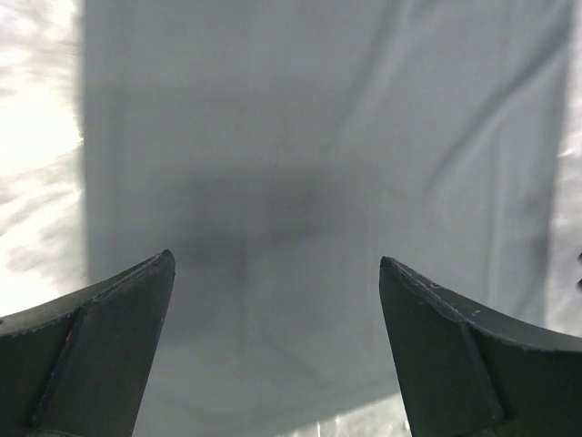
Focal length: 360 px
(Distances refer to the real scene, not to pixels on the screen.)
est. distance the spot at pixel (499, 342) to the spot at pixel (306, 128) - 19.4 centimeters
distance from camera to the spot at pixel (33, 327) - 7.2 centimeters
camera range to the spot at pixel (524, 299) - 37.1 centimeters
